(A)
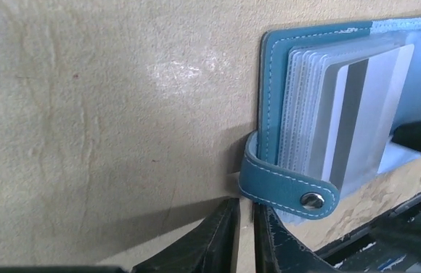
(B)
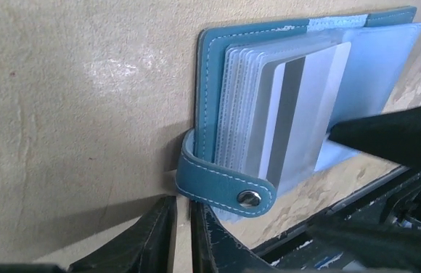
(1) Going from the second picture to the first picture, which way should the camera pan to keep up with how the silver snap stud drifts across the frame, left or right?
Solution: right
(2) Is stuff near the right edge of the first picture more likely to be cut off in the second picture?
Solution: no
